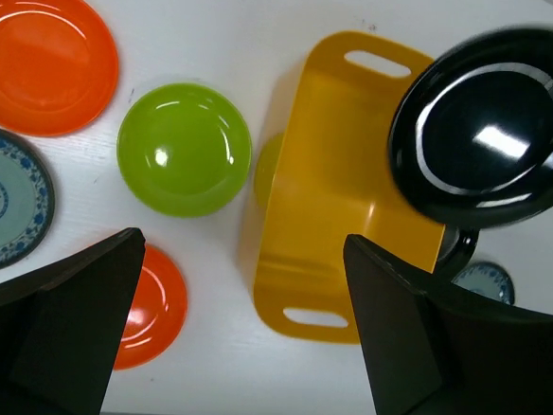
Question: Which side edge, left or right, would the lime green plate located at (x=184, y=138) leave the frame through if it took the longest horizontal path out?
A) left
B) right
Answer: B

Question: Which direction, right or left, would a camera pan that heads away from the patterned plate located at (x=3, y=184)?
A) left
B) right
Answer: B

